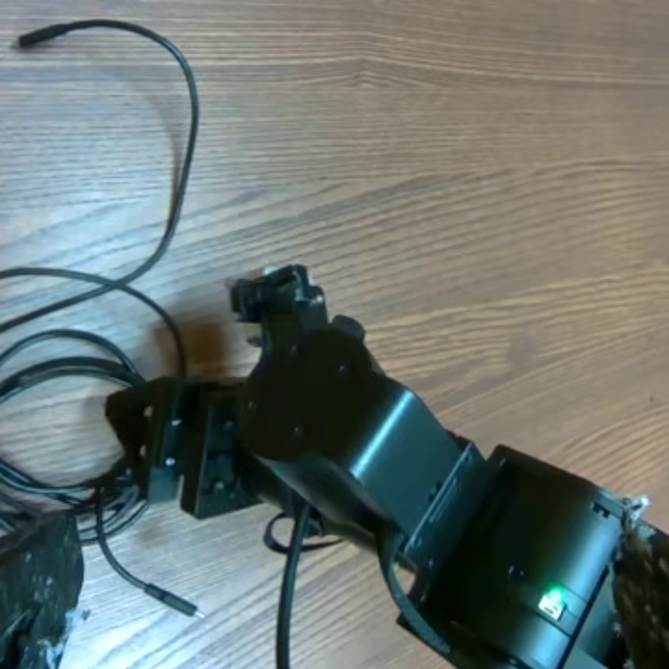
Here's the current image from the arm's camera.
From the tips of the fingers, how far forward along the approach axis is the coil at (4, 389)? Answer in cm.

25 centimetres

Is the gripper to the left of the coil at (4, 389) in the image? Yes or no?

No

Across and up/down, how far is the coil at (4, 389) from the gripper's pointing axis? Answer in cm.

22 centimetres left / 12 centimetres down

